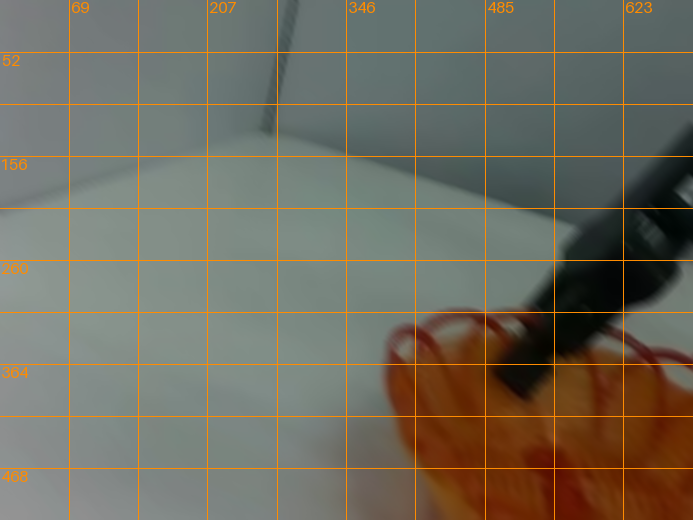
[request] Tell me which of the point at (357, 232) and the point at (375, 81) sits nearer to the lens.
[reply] the point at (357, 232)
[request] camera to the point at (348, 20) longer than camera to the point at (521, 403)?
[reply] yep
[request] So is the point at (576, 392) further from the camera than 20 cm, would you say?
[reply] yep
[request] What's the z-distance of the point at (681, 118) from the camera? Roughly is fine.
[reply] about 80 cm
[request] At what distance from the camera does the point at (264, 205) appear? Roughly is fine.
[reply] about 73 cm
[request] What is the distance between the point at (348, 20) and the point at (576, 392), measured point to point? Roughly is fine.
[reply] about 44 cm
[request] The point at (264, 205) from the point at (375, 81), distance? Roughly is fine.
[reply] about 17 cm
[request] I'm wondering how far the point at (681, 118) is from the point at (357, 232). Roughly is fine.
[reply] about 23 cm
